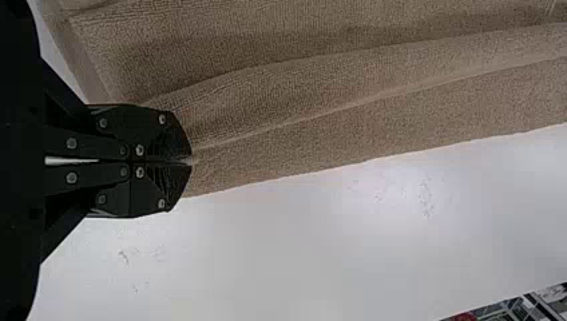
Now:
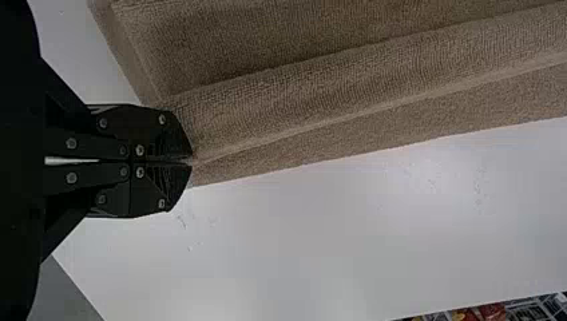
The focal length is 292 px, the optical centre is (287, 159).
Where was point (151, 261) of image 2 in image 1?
[92, 304]
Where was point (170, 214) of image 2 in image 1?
[111, 250]
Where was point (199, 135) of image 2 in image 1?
hidden
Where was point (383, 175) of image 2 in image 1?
[333, 194]
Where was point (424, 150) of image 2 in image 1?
[370, 167]
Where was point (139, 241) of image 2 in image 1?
[77, 283]
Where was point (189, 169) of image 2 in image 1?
on the gripper
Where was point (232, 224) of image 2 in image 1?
[181, 255]
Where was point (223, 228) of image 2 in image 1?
[172, 260]
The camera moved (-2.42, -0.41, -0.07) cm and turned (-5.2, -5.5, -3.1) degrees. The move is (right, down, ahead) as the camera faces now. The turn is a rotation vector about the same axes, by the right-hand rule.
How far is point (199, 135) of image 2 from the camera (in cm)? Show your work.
Same point in image 1: hidden, so can't triangulate
Depth ≈ 19.9 cm
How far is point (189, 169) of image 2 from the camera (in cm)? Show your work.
Same point in image 1: it moves with the camera, so can't triangulate
Depth ≈ 19.0 cm
